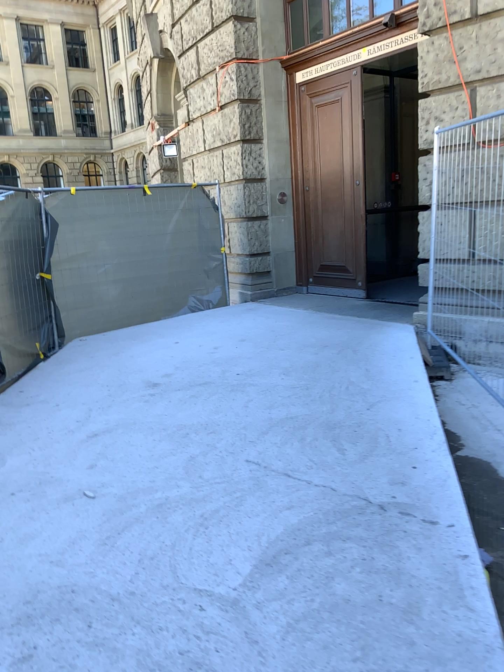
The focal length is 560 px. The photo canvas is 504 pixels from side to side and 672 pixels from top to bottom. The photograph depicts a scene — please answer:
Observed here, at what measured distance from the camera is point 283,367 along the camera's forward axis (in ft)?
15.7

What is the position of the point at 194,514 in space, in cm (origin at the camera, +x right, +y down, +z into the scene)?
(-28, 87, 272)

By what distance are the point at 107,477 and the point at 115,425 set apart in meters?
0.75

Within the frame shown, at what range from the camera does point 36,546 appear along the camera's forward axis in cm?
257

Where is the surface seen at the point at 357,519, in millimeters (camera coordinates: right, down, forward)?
(477, 852, 2578)

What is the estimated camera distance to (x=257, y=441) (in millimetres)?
3453

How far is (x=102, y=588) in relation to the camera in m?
2.25

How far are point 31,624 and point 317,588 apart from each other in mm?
1079

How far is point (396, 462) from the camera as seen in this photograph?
306 centimetres

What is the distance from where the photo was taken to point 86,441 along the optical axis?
3.65m

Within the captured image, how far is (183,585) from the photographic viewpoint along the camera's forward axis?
2234 mm

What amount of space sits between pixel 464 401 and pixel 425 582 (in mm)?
2394

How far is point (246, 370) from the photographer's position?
4.81 metres

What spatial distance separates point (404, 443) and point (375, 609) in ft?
4.40

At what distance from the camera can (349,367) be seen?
15.1ft

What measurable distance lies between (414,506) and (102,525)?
4.87 feet

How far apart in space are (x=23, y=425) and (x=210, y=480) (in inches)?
68.5

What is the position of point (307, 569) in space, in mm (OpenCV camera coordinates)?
(219, 953, 2273)
